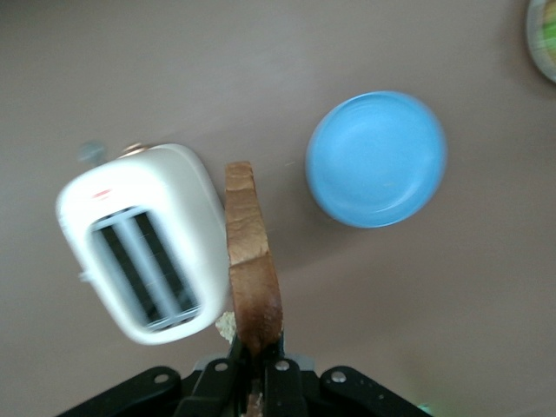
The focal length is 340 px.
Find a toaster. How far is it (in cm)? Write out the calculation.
Location: (142, 242)
Opposite edges: (116, 159), (190, 335)
Apparent size = sqrt((190 - 116)^2 + (335 - 159)^2) = 191 px
True size ≈ 21.9 cm
Distance from the camera = focal length * true size / apparent size = 340 * 21.9 / 191 = 39.0 cm
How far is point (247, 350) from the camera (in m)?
0.139
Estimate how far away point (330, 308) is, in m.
0.580
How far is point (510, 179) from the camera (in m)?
0.529
